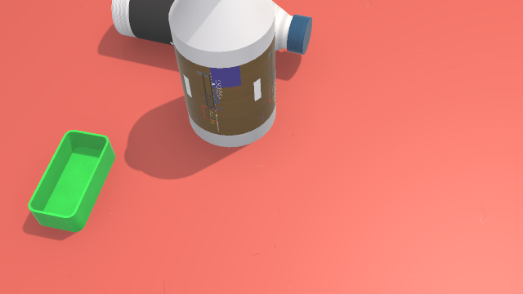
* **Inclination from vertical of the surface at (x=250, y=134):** 0 deg
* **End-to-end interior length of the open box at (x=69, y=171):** 2.6 inches
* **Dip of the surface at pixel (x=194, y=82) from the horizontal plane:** 90 deg
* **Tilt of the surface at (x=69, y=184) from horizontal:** 0 deg
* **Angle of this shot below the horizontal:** 55 deg
